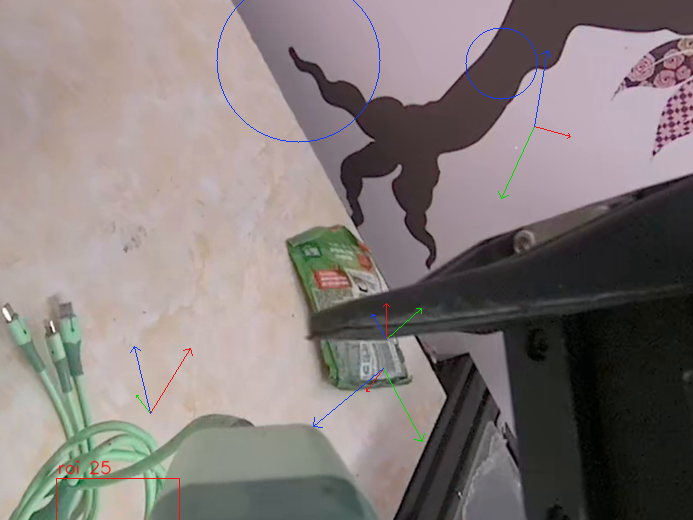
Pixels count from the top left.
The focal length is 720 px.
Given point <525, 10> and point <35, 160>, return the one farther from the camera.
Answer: point <525, 10>
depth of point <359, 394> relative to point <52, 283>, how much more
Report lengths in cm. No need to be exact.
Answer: 22
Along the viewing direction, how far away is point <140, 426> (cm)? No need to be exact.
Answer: 42
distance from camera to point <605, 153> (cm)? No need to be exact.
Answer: 67
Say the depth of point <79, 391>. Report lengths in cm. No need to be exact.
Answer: 38
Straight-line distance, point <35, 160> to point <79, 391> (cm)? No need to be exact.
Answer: 13
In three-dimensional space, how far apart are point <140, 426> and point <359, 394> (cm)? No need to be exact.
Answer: 24
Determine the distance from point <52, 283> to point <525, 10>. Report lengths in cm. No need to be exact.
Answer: 45
